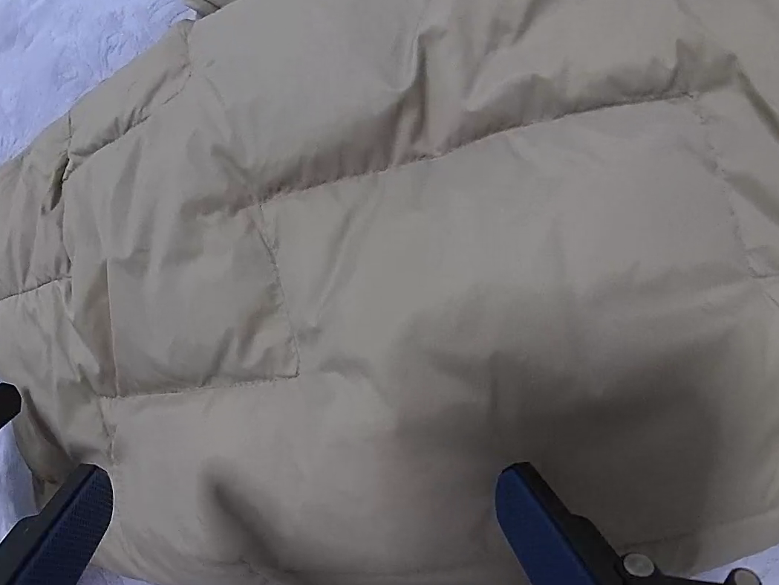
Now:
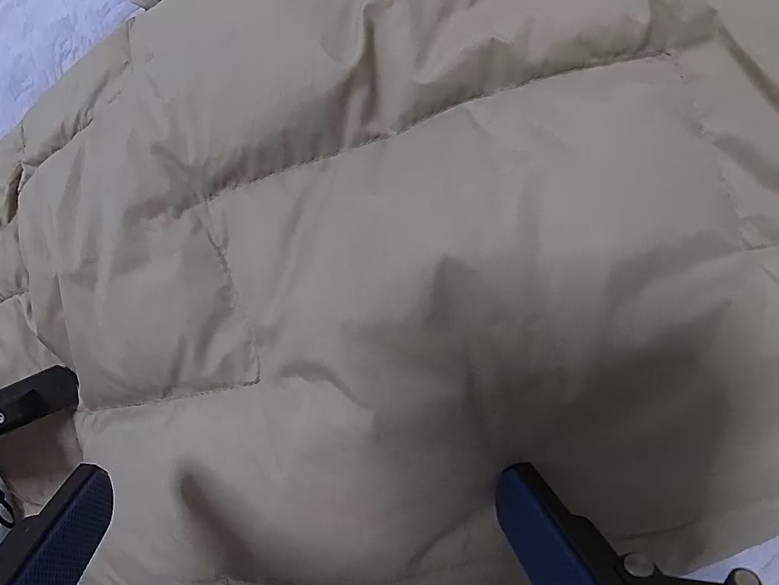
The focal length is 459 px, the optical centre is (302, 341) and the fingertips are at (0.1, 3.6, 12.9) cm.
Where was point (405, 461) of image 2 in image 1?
[428, 460]
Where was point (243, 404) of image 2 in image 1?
[280, 396]
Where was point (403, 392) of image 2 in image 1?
[431, 393]
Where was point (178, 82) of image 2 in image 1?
[239, 89]
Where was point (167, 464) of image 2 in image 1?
[201, 449]
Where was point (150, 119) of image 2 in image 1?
[211, 122]
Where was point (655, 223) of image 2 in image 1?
[670, 251]
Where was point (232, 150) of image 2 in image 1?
[289, 158]
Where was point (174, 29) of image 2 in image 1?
[234, 38]
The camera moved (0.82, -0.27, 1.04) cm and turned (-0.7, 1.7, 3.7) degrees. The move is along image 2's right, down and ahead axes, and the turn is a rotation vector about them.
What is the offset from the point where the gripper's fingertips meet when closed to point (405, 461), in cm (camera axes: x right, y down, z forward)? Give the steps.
Same point in image 1: (428, 460)
Lens distortion: too large to triangulate
Depth by eye ≈ 11.2 cm
Right of the camera ≈ 2.6 cm
Down from the camera ≈ 3.1 cm
From the fingertips = (right, down, depth) − fingertips = (2.6, 3.1, 11.2) − (0.1, 3.6, 12.9) = (2.5, -0.5, -1.7) cm
Would the fingertips close on that exact spot? maybe
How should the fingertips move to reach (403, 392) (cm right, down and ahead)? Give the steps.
Same point in image 1: (431, 393)
Lens distortion: too large to triangulate
Depth by eye ≈ 11.0 cm
Right of the camera = (x − centre x) × depth ÷ focal length = (403 − 302) × 11.0 ÷ 459 = 2.4 cm
Down from the camera = (y − centre y) × depth ÷ focal length = (392 − 341) × 11.0 ÷ 459 = 1.2 cm
From the fingertips = (right, down, depth) − fingertips = (2.4, 1.2, 11.0) − (0.1, 3.6, 12.9) = (2.3, -2.4, -1.9) cm
Would the fingertips close on that exact spot? no
